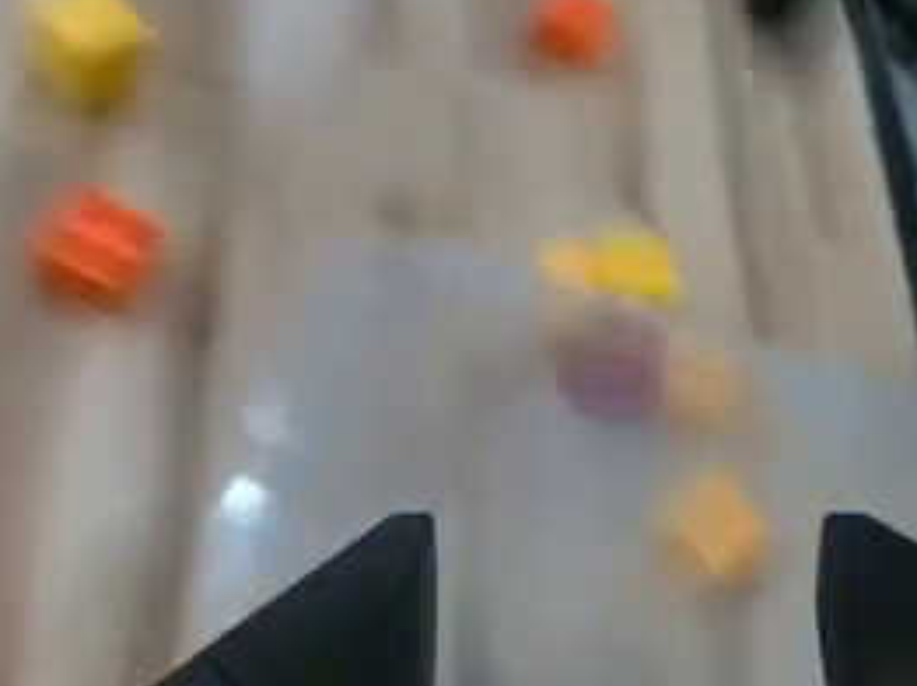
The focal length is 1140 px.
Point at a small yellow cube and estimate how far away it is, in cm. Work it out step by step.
Location: (712, 519)
Edges: (683, 485), (750, 574)
Apparent size = sqrt((750 - 683)^2 + (574 - 485)^2) = 111 px
Actual size: about 4.0 cm
Distance = focal length * actual size / apparent size = 1140 * 4.0 / 111 = 41.1 cm
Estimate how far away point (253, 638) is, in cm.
7.8
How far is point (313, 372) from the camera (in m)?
0.41
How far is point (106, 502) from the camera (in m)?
0.36
